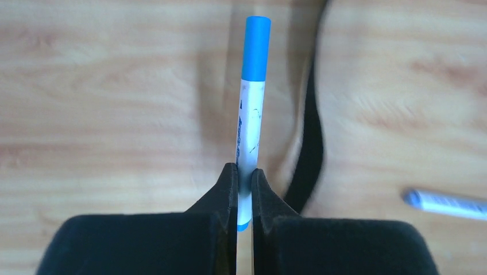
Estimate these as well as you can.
> How long is the blue cap located at (258,28) in reality?
30 mm.
> Find the true width of the blue cap located at (258,28).
11 mm.
> what is distance of the blue cap located at (258,28) to the camera
115 mm.
